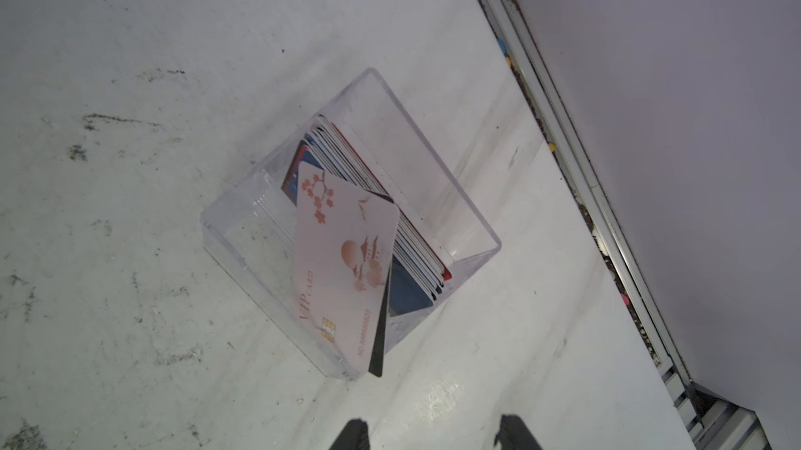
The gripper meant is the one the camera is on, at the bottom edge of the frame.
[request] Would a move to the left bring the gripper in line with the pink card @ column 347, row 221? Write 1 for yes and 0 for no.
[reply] 1
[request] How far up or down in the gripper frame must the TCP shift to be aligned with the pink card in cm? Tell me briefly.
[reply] That's 4.0 centimeters up, gripper frame.
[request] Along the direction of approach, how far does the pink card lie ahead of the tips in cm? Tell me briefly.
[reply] About 6.4 centimeters.
